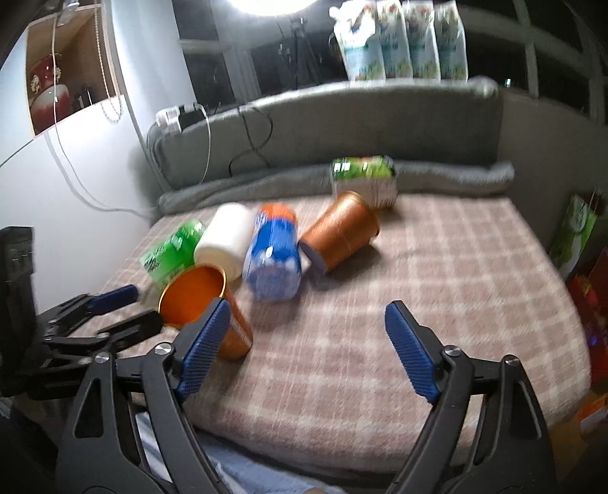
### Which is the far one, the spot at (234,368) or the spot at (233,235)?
the spot at (233,235)

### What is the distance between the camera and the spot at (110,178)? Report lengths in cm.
44.3 cm

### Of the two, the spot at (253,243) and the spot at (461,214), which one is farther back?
the spot at (461,214)

